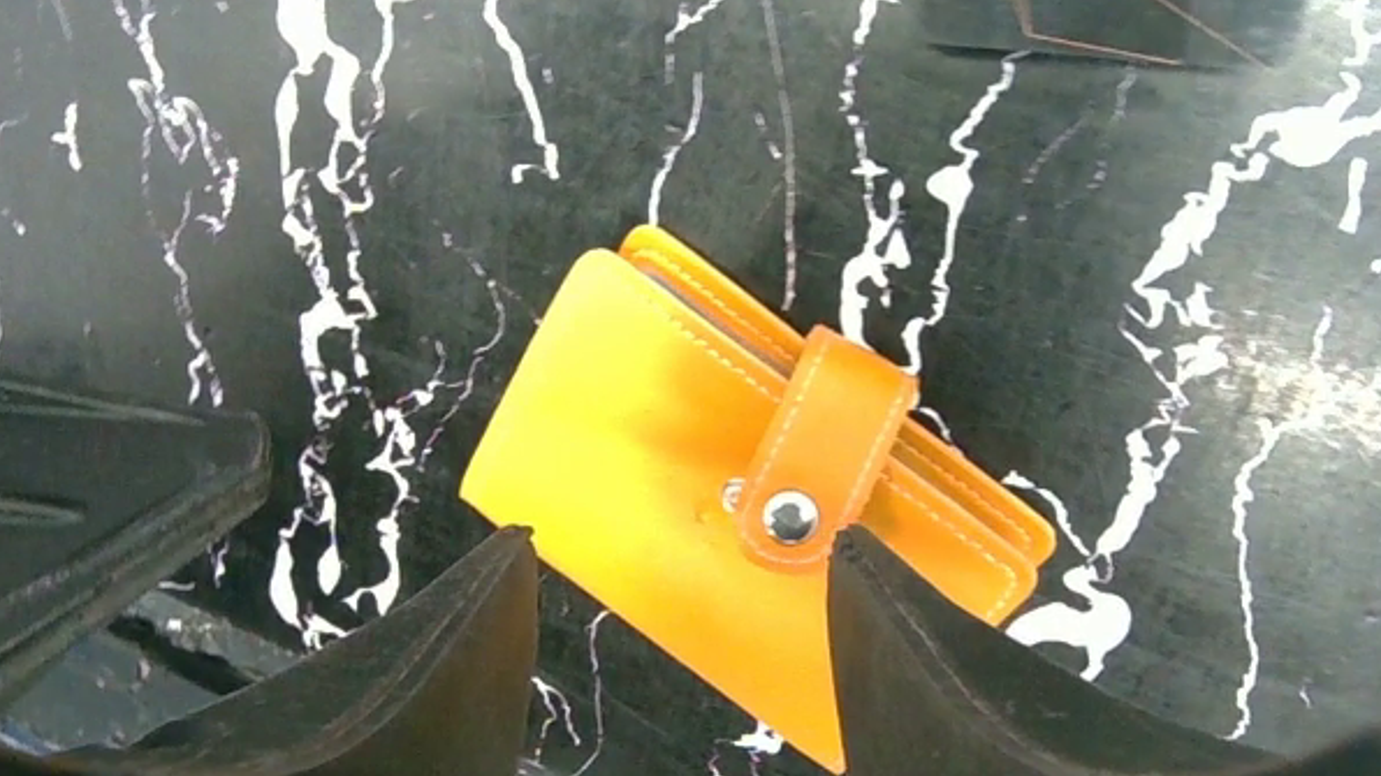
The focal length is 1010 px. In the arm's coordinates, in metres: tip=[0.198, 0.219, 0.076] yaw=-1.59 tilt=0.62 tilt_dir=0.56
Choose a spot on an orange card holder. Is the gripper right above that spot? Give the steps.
Orange card holder: pixel (700, 438)
Spot straight below the gripper: (756, 450)
Gap right in the image ≈ -0.014 m
Gap up in the image ≈ -0.003 m
Image right, in the arm's axes = (cos(yaw), sin(yaw)) = (cos(-1.59), sin(-1.59)) = (-0.019, -1.000)
Image up, in the arm's axes = (-sin(yaw), cos(yaw)) = (1.000, -0.019)
Move = gap right × image right + gap up × image up = -0.014 × (-0.019, -1.000) + (-0.003) × (1.000, -0.019) = (-0.003, 0.014) m
Target = tip + move = (0.198, 0.219) + (-0.003, 0.014) = (0.195, 0.233) m
Distance to move = √((-0.003)² + 0.014²) = 0.014 m
Lined up (within 0.02 m)? 0.014 < 0.02, so yes
